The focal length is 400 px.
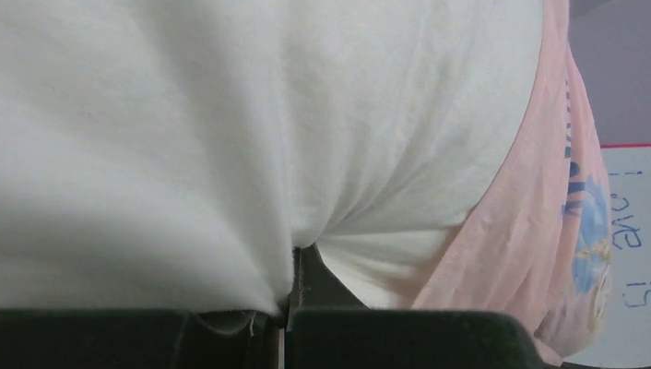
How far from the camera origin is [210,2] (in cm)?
7.7

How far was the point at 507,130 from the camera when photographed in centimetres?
16.1

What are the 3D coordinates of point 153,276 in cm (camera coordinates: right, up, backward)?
(-3.4, -1.8, -7.8)

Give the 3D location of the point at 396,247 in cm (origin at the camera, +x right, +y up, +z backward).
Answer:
(2.6, -2.3, -14.8)

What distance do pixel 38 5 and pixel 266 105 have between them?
44 millimetres

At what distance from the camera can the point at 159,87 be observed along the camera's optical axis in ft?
0.253

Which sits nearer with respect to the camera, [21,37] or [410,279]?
[21,37]

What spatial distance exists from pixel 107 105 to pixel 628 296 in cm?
71.1

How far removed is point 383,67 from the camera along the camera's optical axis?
11.1 centimetres

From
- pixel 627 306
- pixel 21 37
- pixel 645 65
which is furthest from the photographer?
pixel 645 65

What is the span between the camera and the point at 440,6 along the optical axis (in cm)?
12.2

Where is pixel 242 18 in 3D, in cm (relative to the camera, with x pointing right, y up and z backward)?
(-1.7, 3.4, -8.1)

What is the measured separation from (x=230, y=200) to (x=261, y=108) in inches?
0.83

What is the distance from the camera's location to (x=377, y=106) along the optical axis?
112 millimetres

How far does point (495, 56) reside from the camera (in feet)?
0.478

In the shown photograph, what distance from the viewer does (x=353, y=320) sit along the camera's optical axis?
0.034 m

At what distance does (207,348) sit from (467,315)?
0.082ft

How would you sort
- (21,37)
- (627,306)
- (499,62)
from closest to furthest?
(21,37)
(499,62)
(627,306)

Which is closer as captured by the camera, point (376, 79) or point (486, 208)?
point (376, 79)

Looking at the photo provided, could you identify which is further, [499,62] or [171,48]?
[499,62]

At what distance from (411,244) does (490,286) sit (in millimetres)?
51

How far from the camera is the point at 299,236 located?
4.37 inches

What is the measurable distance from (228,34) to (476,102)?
9.5 centimetres
